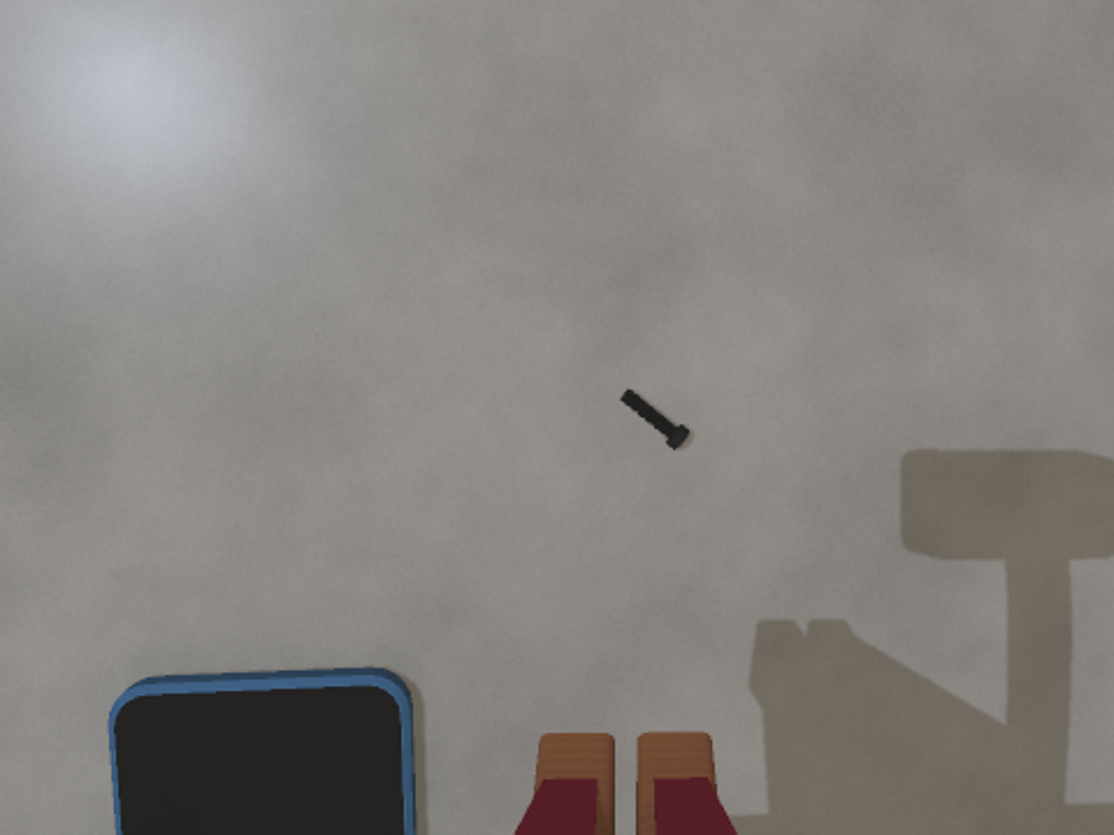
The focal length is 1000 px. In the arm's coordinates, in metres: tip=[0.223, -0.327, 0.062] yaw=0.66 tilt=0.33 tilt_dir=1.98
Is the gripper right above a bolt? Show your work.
Bolt: pixel (655, 420)
Spot straight below the gripper: (586, 547)
Gap right in the picture ≈ 0.017 m
Gap up in the picture ≈ 0.033 m
Picture right, in the arm's axes = (cos(yaw), sin(yaw)) = (cos(0.66), sin(0.66)) = (0.790, 0.613)
Picture up, in the arm's axes = (-sin(yaw), cos(yaw)) = (-0.613, 0.790)
Move = gap right × picture right + gap up × picture up = 0.017 × (0.790, 0.613) + 0.033 × (-0.613, 0.790) = (-0.007, 0.036) m
Target = tip + move = (0.223, -0.327) + (-0.007, 0.036) = (0.216, -0.291) m
Length of the move = √((-0.007)² + 0.036²) = 0.037 m
Lined up (within 0.02 m)? 0.037 ≥ 0.02, so no
